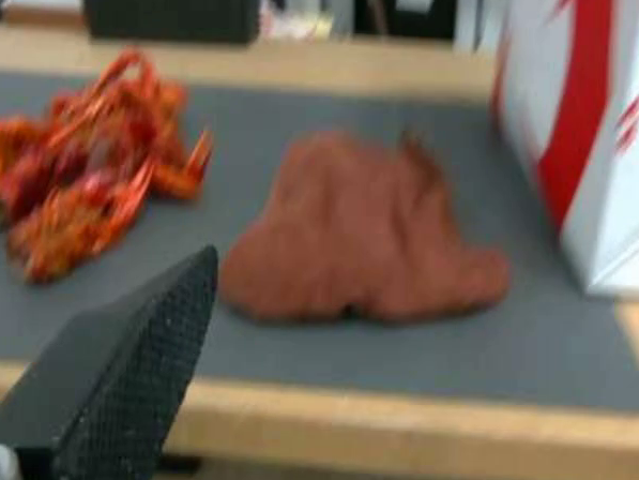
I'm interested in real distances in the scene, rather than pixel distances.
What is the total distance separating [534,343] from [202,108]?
413 mm

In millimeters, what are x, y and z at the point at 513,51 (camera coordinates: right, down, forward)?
(161, -117, 414)

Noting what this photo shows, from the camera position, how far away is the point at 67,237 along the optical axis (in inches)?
12.63

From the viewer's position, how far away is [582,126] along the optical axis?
30.2 cm

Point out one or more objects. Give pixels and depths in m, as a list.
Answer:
- rust-red towel (362, 233): 0.305 m

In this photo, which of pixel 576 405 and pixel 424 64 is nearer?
pixel 576 405

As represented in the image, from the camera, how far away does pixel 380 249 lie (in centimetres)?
29.1

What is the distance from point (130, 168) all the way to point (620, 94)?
1.045ft

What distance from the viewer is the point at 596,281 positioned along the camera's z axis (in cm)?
29.5

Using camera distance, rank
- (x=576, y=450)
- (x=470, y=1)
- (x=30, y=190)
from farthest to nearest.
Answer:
1. (x=470, y=1)
2. (x=30, y=190)
3. (x=576, y=450)

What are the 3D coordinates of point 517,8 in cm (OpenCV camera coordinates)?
(15.8, -13.8, 39.6)

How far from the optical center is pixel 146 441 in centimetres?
9.3

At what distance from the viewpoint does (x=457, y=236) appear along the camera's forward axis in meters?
0.34

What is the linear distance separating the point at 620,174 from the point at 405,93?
380 mm

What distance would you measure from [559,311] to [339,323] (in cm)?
12.8

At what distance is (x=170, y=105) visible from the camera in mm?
511

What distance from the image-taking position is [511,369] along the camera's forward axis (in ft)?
0.83

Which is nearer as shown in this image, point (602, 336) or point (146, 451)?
point (146, 451)
